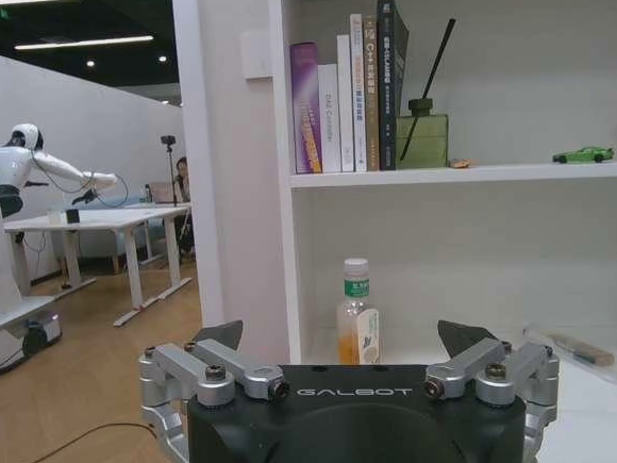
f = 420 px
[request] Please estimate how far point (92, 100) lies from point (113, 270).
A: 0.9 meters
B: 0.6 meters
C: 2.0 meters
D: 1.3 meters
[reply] C
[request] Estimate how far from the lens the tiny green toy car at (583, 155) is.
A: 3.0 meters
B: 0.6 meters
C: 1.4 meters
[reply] B
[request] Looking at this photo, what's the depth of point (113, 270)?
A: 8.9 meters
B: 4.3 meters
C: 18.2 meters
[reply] B
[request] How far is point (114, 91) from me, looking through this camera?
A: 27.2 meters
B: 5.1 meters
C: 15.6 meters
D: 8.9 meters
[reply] B
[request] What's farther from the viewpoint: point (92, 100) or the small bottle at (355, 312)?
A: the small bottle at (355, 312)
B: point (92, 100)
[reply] B
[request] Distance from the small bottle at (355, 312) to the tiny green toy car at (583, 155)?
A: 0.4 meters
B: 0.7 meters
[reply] A
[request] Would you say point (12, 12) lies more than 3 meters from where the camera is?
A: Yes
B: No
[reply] A
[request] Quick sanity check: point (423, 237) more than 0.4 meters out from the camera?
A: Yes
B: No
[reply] A
